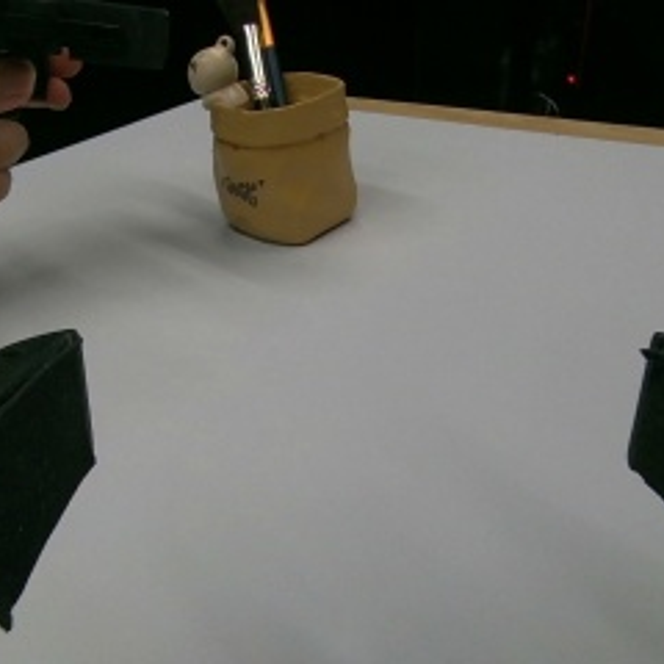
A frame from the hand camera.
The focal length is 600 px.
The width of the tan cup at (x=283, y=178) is 7.8 cm.
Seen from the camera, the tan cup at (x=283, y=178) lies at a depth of 31.7 cm.
